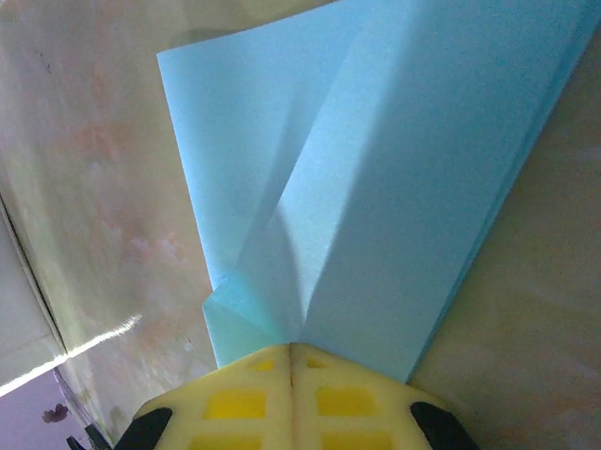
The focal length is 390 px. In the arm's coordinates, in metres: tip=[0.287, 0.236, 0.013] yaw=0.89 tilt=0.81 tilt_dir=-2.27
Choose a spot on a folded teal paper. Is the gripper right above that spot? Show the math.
Folded teal paper: pixel (391, 192)
Spot straight below the gripper: (299, 357)
Gap right in the picture: about 0.021 m
Gap up in the picture: about 0.048 m
Picture right, in the arm's axes = (cos(yaw), sin(yaw)) = (cos(0.89), sin(0.89)) = (0.629, 0.777)
Picture up, in the arm's axes = (-sin(yaw), cos(yaw)) = (-0.777, 0.629)
Move = gap right * picture right + gap up * picture up = 0.021 * (0.629, 0.777) + 0.048 * (-0.777, 0.629) = (-0.024, 0.047) m
Target = tip + move = (0.287, 0.236) + (-0.024, 0.047) = (0.263, 0.283) m
Distance to move = sqrt((-0.024)^2 + 0.047^2) = 0.053 m
Lined up (within 0.02 m)? 0.053 >= 0.02, so no
